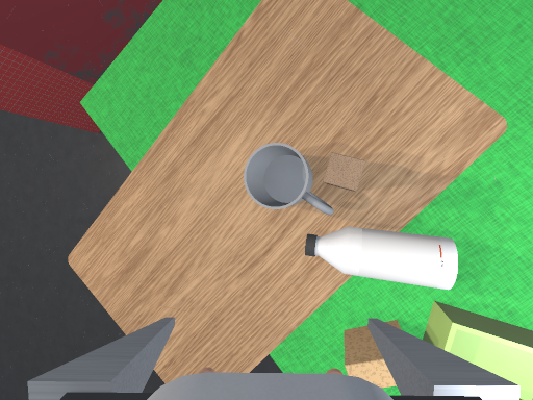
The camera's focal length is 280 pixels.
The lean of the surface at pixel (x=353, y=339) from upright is 0°.
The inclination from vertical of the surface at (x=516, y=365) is 90°.
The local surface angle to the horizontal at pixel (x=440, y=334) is 90°.
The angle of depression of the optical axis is 75°.
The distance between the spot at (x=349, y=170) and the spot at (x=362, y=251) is 102 mm.
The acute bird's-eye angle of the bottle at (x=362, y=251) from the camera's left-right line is 5°.
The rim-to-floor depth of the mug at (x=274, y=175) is 76 mm.
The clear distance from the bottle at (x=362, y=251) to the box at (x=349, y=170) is 47 mm.
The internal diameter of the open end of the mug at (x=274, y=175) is 76 mm.
